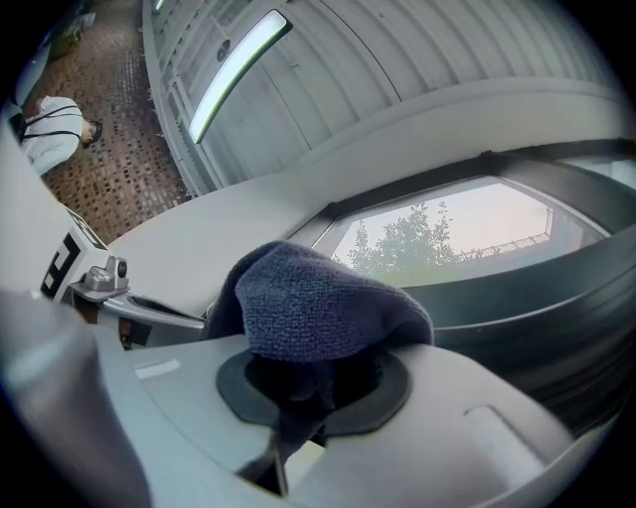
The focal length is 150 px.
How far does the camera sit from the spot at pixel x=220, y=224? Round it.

~0.41 m

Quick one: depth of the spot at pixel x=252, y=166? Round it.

~1.36 m

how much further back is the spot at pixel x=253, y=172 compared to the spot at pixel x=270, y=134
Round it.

~0.30 m

